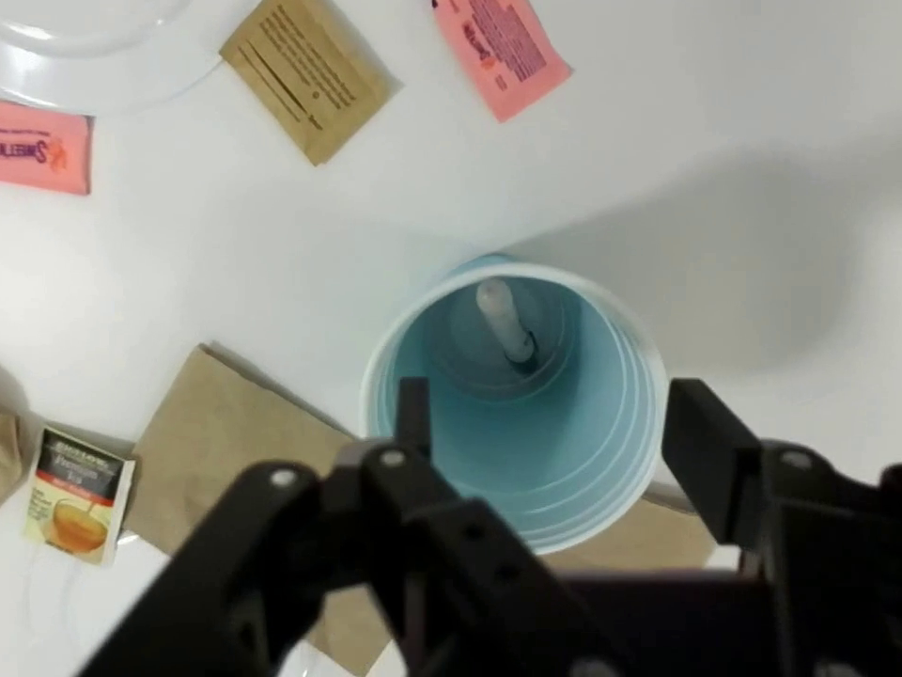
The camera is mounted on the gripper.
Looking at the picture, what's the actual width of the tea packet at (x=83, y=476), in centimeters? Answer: 4.9 cm
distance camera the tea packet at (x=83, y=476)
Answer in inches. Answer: 13.4 in
